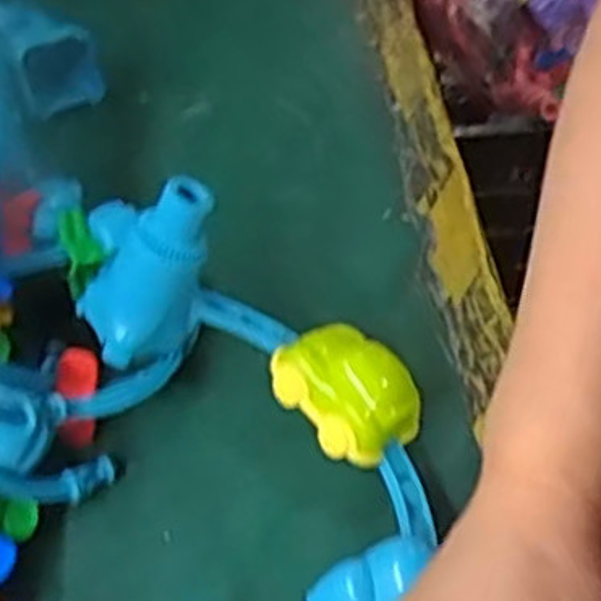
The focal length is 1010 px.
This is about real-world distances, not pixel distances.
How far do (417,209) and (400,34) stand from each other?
0.537 ft

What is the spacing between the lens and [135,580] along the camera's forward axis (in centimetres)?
53.3

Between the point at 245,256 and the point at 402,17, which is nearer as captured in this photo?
the point at 245,256

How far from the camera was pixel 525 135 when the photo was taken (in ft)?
3.824

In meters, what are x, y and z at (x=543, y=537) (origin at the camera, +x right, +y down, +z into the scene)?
(0.076, 0.074, 0.313)

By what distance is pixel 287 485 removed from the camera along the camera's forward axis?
57.5 cm

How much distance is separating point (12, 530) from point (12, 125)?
0.256 metres

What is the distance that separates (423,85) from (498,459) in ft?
1.483

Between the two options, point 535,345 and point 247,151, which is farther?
point 247,151

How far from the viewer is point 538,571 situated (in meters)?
0.307

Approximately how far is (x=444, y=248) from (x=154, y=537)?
26.3 cm

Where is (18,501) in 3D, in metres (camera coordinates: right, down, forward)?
(-0.145, 0.103, 0.521)

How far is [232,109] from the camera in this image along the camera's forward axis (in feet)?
2.419

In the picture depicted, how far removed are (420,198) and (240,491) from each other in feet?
0.781

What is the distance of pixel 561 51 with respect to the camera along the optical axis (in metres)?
1.173

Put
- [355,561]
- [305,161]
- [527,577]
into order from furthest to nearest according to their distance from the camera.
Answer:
[305,161]
[355,561]
[527,577]

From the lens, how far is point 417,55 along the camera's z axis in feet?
2.466

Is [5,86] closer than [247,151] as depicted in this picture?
Yes

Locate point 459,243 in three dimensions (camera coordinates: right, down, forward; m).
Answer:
(0.104, -0.037, 0.662)

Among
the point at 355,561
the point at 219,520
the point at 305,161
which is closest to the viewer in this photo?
the point at 355,561

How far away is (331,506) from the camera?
569mm

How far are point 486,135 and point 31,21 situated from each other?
0.614 m

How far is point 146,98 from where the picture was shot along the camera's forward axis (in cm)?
72.2
